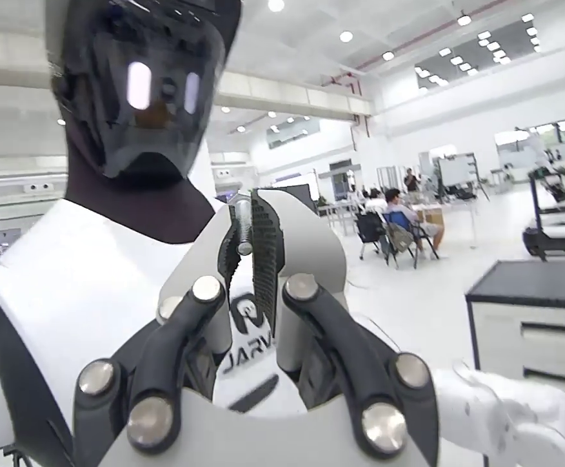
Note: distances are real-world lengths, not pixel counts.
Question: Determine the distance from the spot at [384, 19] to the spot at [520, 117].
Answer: 10.5 feet

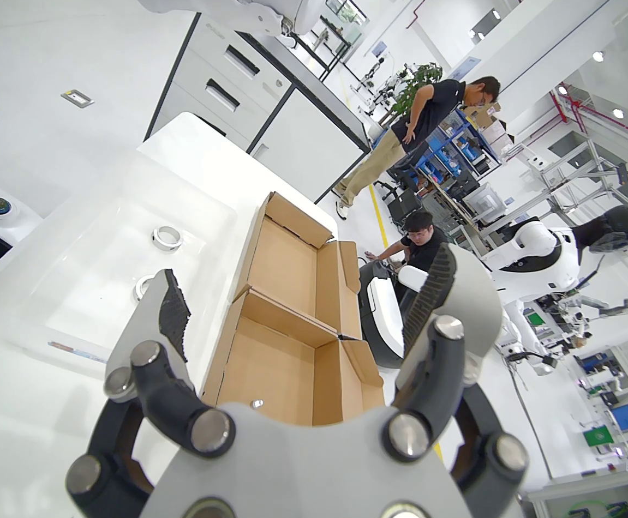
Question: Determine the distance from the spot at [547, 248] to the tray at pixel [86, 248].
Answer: 5.2 feet

